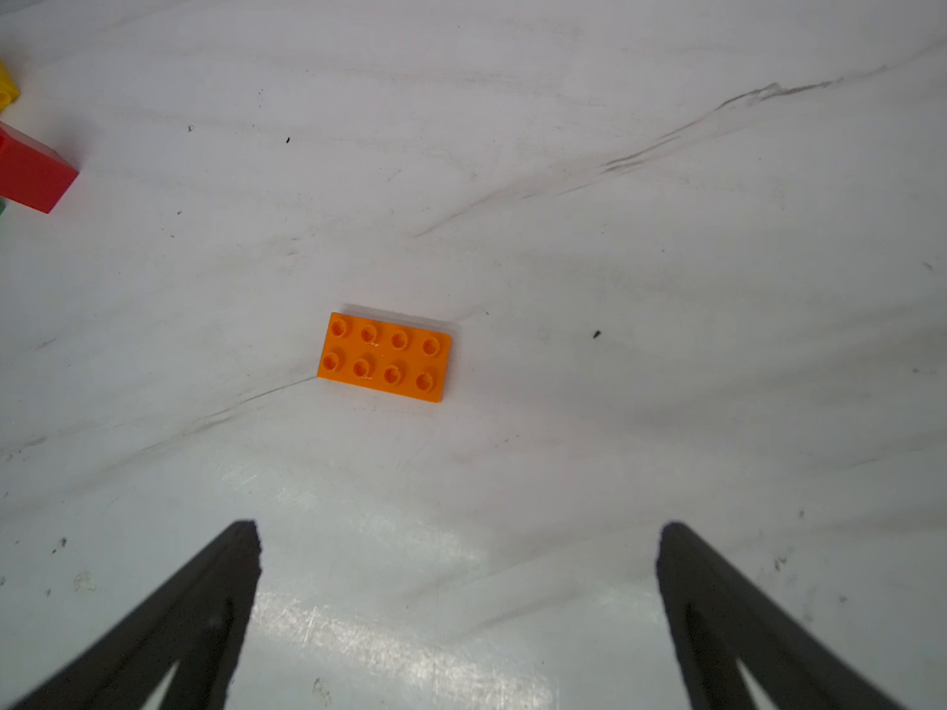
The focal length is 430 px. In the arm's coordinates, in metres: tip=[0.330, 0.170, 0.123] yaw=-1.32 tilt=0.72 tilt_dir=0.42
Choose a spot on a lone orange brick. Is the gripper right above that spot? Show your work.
Lone orange brick: pixel (385, 356)
Spot straight below the gripper: (493, 487)
Error right in the picture: about -0.052 m
Error up in the picture: about 0.058 m
Picture right, in the arm's axes = (cos(yaw), sin(yaw)) = (cos(-1.32), sin(-1.32)) = (0.248, -0.969)
Picture up, in the arm's axes = (-sin(yaw), cos(yaw)) = (0.969, 0.248)
Move = error right * picture right + error up * picture up = -0.052 * (0.248, -0.969) + 0.058 * (0.969, 0.248) = (0.043, 0.065) m
Goal = tip + move = (0.330, 0.170) + (0.043, 0.065) = (0.373, 0.235) m
Distance to move = sqrt(0.043^2 + 0.065^2) = 0.078 m
Lined up (within 0.02 m)? 0.078 >= 0.02, so no
